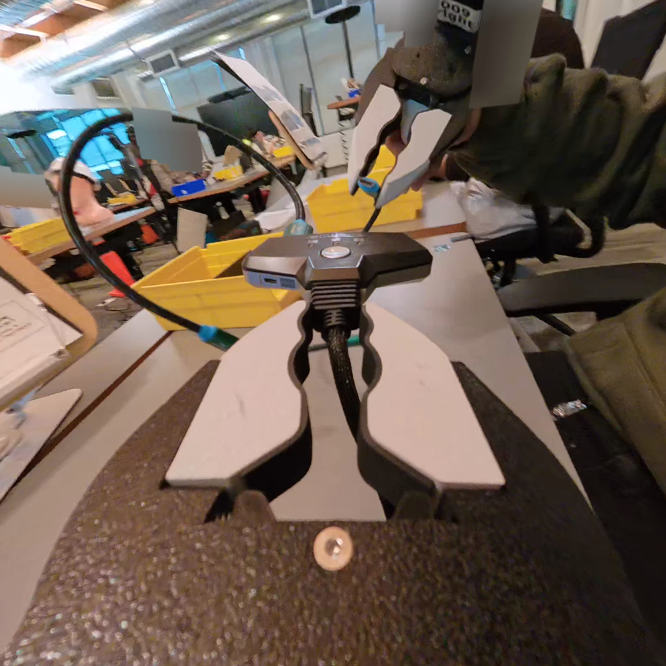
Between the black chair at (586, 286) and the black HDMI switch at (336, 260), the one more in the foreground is the black HDMI switch.
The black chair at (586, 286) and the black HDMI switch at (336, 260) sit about 0.465 metres from each other.
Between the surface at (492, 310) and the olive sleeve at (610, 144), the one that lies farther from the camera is the surface at (492, 310).
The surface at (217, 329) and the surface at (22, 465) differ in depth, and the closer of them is the surface at (217, 329).
